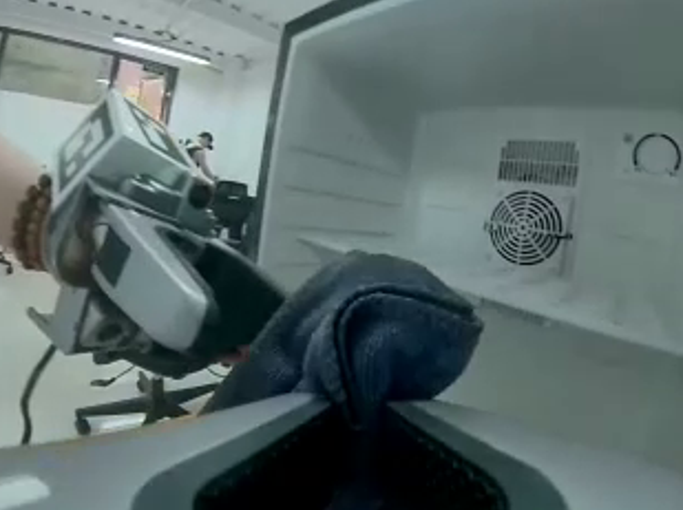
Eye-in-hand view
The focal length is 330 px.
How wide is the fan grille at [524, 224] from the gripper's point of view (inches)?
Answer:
The span of the fan grille at [524, 224] from edge to edge is 3.3 in.
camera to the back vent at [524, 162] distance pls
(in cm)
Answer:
The camera is separated from the back vent at [524, 162] by 35.2 cm.
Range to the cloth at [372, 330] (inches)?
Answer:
The camera sees the cloth at [372, 330] at a depth of 4.0 in.
